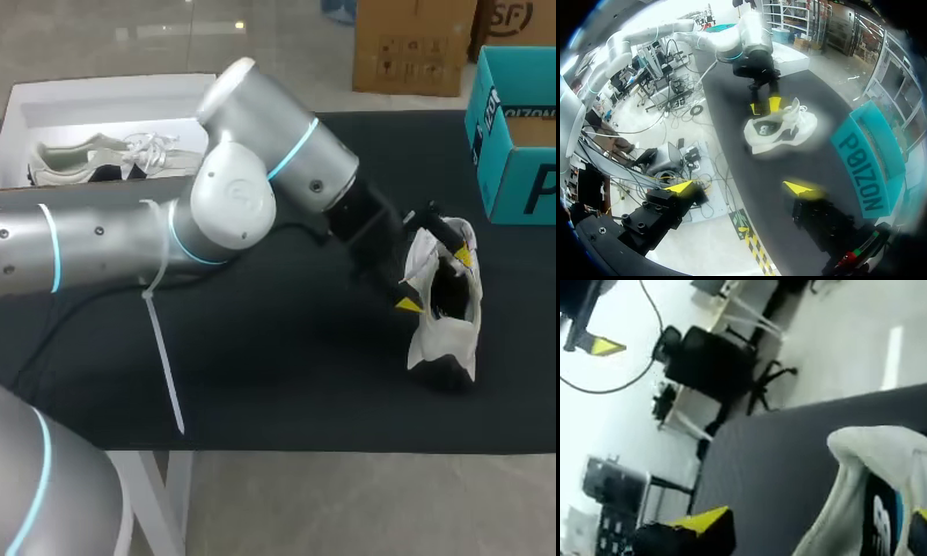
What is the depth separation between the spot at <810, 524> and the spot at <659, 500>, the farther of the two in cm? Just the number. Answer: 250
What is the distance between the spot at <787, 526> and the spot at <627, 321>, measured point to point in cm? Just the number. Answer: 315
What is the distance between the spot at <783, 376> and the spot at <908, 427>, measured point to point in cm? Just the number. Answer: 214
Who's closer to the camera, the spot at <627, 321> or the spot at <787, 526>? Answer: spot at <787, 526>
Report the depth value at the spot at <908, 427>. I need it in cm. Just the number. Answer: 21
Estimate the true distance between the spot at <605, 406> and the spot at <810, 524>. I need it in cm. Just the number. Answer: 287
